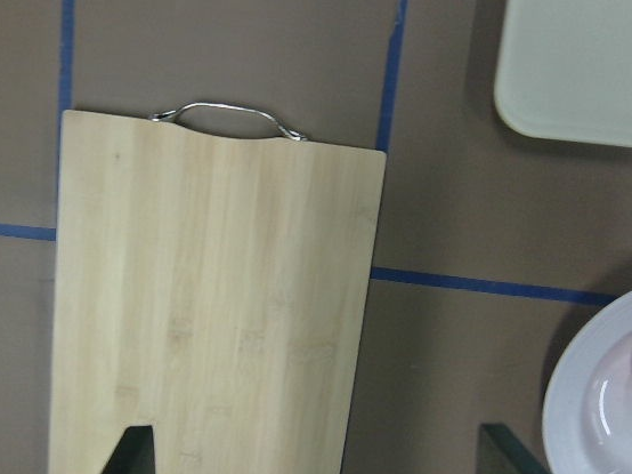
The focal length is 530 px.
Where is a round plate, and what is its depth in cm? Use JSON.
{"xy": [588, 406], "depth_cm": 41.5}
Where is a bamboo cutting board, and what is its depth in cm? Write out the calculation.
Location: (215, 255)
Endpoints: (56, 307), (357, 348)
Apparent span = sqrt((357 - 56)**2 + (348 - 307)**2) = 304 px
True span ~ 24.3 cm
Depth = focal length * true span / apparent span = 530 * 24.3 / 304 = 42.4 cm
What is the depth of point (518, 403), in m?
0.435
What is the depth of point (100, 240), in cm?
41.5
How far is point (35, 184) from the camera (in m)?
0.419
